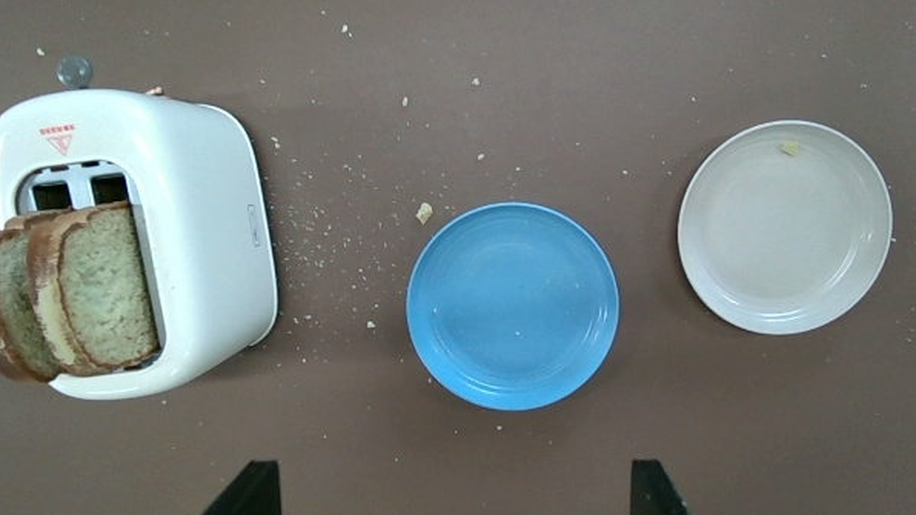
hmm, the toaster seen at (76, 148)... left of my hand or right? Left
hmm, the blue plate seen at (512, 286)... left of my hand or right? Right
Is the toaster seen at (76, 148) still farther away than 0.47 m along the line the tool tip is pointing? No
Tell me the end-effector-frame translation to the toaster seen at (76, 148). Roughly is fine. Left: 28 cm; up: 11 cm; forward: 25 cm
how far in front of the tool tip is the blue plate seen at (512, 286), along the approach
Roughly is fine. 41 cm
